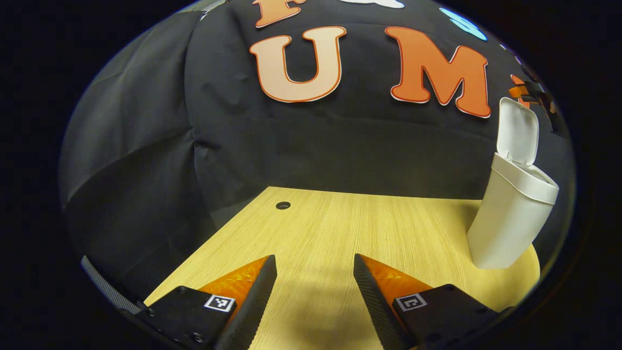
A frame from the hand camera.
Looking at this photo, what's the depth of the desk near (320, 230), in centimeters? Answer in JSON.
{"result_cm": 45.7}

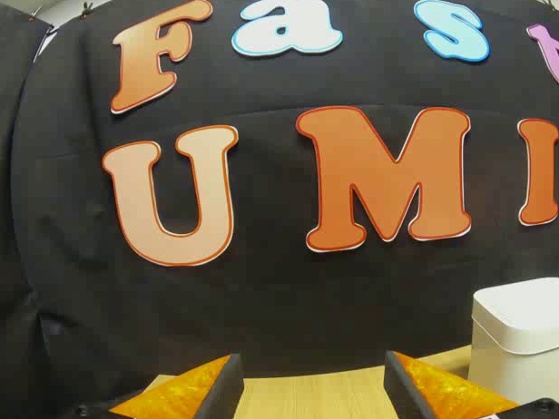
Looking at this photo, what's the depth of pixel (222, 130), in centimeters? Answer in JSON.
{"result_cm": 53.3}

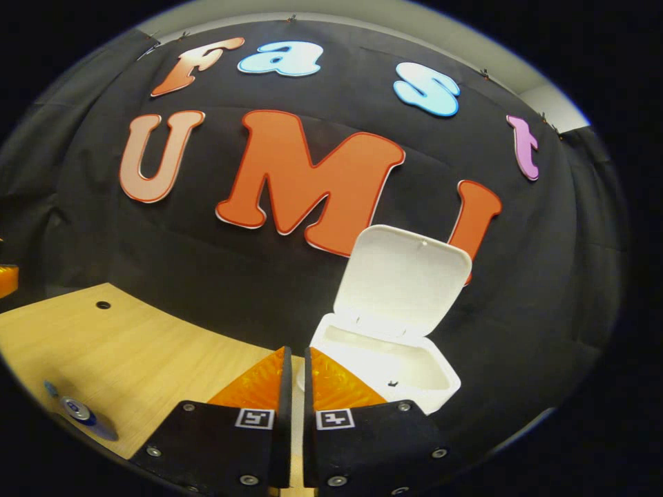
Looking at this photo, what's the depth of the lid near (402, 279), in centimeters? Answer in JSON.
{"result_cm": 34.2}

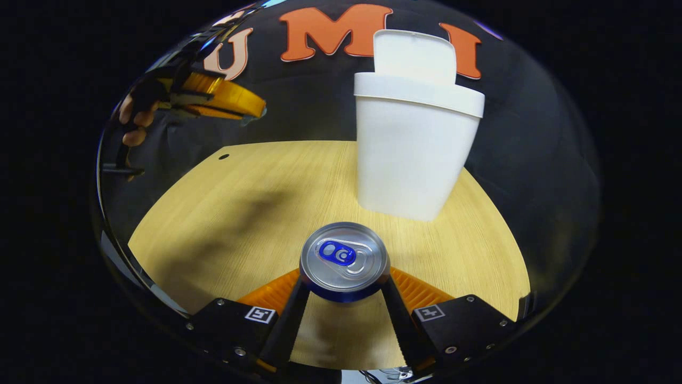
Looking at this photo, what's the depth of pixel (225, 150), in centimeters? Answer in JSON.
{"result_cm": 66.5}

